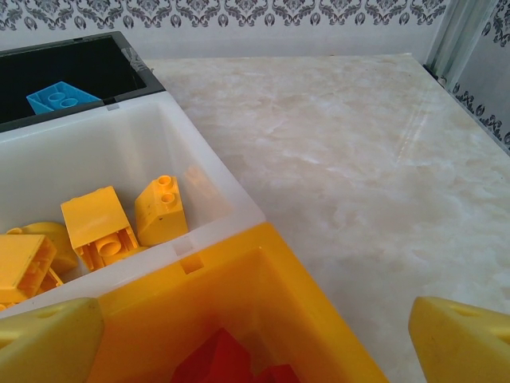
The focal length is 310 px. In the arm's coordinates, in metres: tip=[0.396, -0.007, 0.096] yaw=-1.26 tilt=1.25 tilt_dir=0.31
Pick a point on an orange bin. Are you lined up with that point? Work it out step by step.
Orange bin: pixel (271, 274)
Going straight down, the gripper lands at: (257, 372)
Error right in the picture ≈ 0.006 m
Error up in the picture ≈ 0.021 m
Picture right, in the arm's axes = (cos(yaw), sin(yaw)) = (cos(-1.26), sin(-1.26)) = (0.306, -0.952)
Picture up, in the arm's axes = (-sin(yaw), cos(yaw)) = (0.952, 0.306)
Move = error right × picture right + error up × picture up = 0.006 × (0.306, -0.952) + 0.021 × (0.952, 0.306) = (0.022, 0.001) m
New position = tip + move = (0.396, -0.007) + (0.022, 0.001) = (0.418, -0.006) m
Length of the move = √(0.022² + 0.001²) = 0.022 m
Lined up (within 0.02 m)? 0.022 ≥ 0.02, so no
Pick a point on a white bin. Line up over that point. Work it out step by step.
White bin: pixel (135, 144)
Going straight down, the gripper lands at: (257, 372)
Error right in the picture ≈ -0.074 m
Error up in the picture ≈ 0.122 m
Picture right, in the arm's axes = (cos(yaw), sin(yaw)) = (cos(-1.26), sin(-1.26)) = (0.306, -0.952)
Picture up, in the arm's axes = (-sin(yaw), cos(yaw)) = (0.952, 0.306)
Move = error right × picture right + error up × picture up = -0.074 × (0.306, -0.952) + 0.122 × (0.952, 0.306) = (0.093, 0.108) m
New position = tip + move = (0.396, -0.007) + (0.093, 0.108) = (0.489, 0.101) m
Length of the move = √(0.093² + 0.108²) = 0.143 m
Lined up to begin with (within 0.02 m)? 0.143 ≥ 0.02, so no
